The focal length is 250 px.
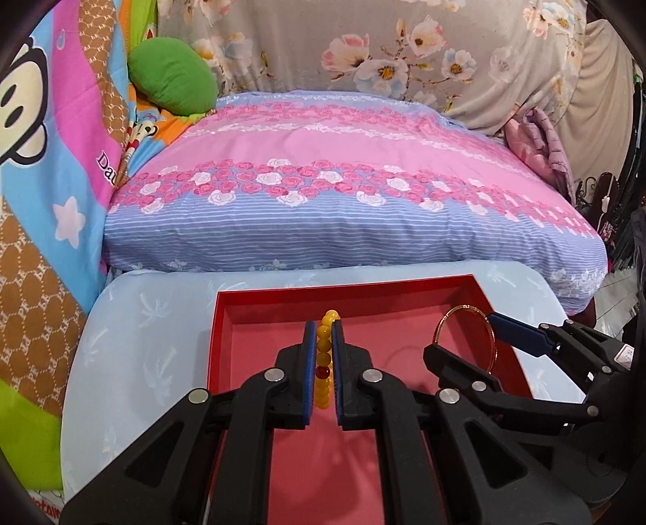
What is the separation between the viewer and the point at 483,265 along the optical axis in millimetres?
300

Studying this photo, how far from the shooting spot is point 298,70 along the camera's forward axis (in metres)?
0.735

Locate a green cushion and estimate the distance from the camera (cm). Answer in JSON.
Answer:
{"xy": [174, 77], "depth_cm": 43.6}

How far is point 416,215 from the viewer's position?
1.012 ft

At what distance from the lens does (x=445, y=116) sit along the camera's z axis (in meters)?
0.867

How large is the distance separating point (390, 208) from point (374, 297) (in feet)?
0.473

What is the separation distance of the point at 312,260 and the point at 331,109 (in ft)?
1.976

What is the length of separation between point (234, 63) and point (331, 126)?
552 mm

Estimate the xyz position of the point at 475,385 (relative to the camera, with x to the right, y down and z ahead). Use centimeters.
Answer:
(6.7, 5.4, 8.4)

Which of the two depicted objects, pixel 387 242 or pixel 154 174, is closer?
pixel 387 242

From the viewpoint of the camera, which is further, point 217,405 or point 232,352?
point 232,352

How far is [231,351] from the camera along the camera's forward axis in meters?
0.195

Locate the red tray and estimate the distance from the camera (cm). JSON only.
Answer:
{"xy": [259, 299], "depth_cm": 19.6}

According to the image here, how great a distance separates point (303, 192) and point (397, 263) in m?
0.156

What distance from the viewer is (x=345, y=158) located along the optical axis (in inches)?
16.12

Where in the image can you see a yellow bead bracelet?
[323,355]

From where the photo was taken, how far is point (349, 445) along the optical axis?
0.149 m

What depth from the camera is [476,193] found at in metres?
0.391

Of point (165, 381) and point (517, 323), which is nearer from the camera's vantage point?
point (517, 323)

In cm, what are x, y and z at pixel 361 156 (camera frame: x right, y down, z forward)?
(7.1, -19.5, 42.5)

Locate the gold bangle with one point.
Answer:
(444, 323)
